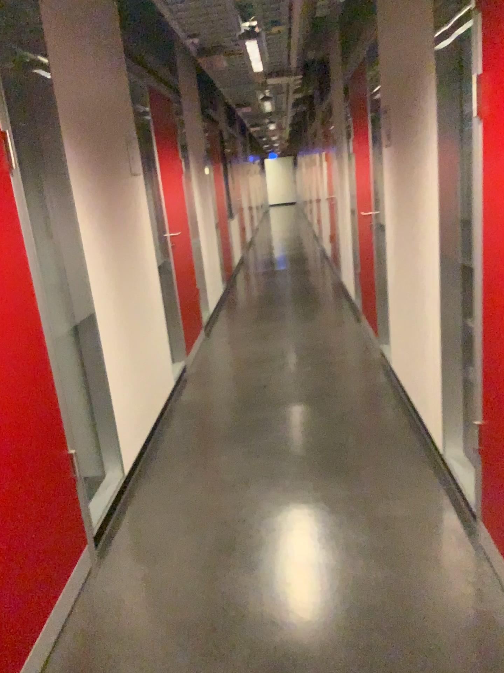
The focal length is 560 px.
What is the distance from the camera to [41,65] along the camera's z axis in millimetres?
2187

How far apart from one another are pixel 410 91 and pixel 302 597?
2.17 meters

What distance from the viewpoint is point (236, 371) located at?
4241mm

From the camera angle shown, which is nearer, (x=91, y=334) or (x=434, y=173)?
(x=434, y=173)

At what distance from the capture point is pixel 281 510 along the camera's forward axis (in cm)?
244

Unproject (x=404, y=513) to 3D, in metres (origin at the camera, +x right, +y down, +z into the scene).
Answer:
(0.63, 0.73, 2.34)

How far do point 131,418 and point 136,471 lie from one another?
272mm

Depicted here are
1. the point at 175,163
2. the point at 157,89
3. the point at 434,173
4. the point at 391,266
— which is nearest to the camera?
the point at 434,173

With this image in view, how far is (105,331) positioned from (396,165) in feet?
5.72

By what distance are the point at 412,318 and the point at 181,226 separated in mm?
2363

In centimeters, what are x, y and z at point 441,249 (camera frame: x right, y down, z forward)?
(79, -36, 234)

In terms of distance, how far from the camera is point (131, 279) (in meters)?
3.14

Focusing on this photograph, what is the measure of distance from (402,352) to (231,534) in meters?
1.57

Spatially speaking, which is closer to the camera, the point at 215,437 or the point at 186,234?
the point at 215,437

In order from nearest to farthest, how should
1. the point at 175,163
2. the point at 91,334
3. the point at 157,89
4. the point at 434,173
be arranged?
the point at 434,173 → the point at 91,334 → the point at 157,89 → the point at 175,163

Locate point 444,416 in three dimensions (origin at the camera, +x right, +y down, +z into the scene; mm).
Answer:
(868, 358, 2549)

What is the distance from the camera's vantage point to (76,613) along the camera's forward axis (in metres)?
1.98

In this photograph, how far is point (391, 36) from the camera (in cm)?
279

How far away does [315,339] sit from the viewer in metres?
4.80

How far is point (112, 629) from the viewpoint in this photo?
190 cm

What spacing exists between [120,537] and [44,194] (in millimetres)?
1464

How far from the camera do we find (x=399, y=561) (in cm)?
206

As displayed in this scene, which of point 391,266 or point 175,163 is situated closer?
point 391,266
